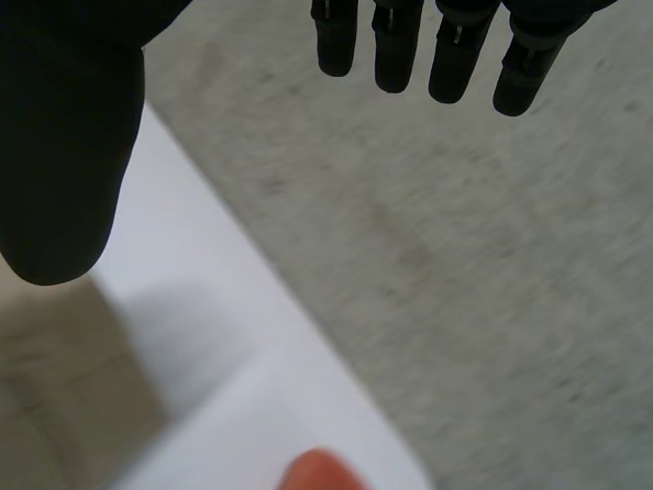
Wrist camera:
Q1. Could you estimate how far the point at (240, 191) is from the camera? Roughly is fine.
A1. It's 58 centimeters away.

Q2. Could you tell me how far apart the point at (374, 413) and the point at (449, 316) really are? Roughly is fine.
A2. Approximately 16 centimeters.

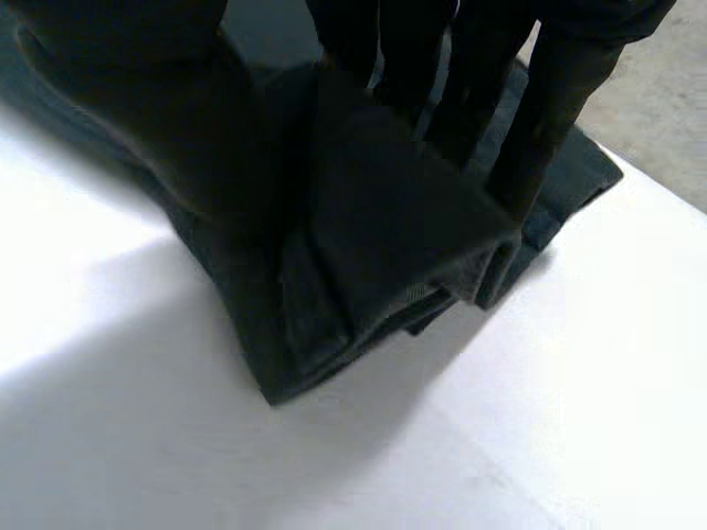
Q3. Could you estimate how far the point at (684, 177) is from the camera? Roughly is fine.
A3. It's 51 centimeters away.

Q4. Could you tell me how far apart the point at (169, 490) and the point at (676, 34) really are? Roughly is fine.
A4. Approximately 62 centimeters.

